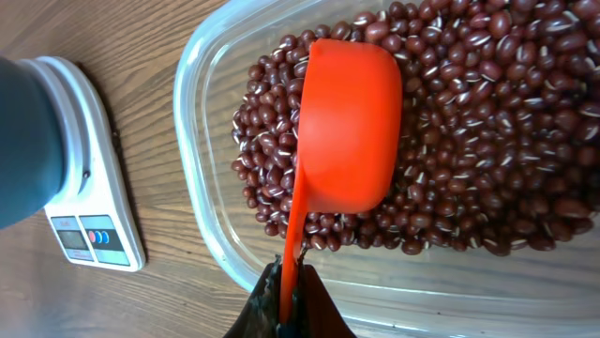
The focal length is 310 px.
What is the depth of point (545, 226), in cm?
9.9
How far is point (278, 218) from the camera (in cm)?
14.1
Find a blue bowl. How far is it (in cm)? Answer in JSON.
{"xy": [32, 156], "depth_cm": 23.5}
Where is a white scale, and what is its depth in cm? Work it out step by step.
Location: (88, 211)
Endpoints: (46, 57), (104, 267)
Span in the image = √((104 − 46)² + (267 − 57)²) = 218 px
Physical span ≈ 21.3 cm
Distance = focal length × physical span ÷ span in the image = 310 × 21.3 ÷ 218 = 30.3 cm
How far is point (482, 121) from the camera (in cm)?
10.6
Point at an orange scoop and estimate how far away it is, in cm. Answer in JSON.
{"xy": [351, 111], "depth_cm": 9.4}
